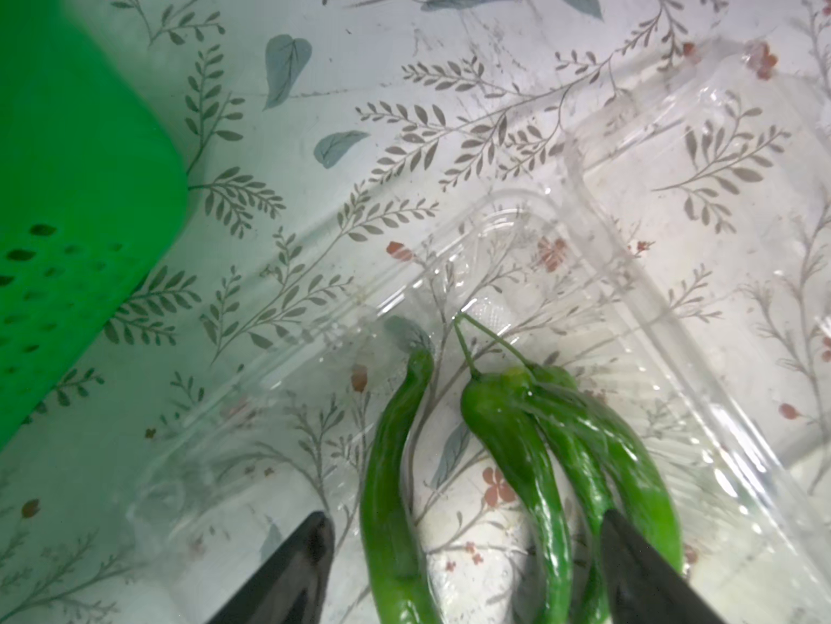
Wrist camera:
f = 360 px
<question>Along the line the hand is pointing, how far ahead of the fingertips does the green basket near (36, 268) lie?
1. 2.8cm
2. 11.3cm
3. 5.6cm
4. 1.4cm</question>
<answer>1</answer>
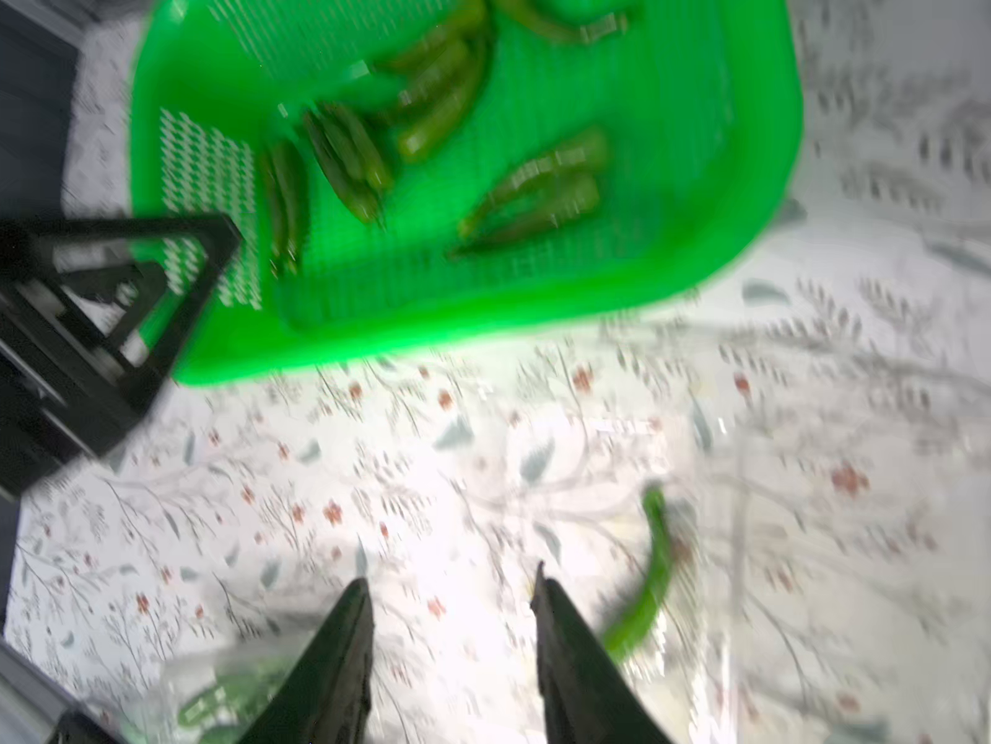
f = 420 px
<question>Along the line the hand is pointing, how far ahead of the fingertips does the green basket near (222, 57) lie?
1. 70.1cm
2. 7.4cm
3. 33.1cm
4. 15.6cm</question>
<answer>3</answer>
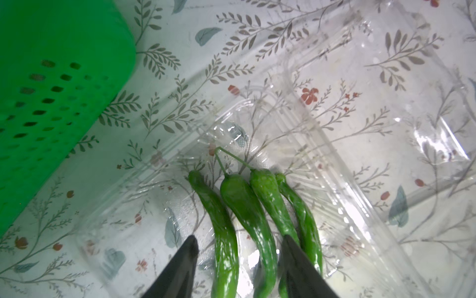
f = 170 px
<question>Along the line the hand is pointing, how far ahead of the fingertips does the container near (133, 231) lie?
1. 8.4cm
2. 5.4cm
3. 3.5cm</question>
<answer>3</answer>
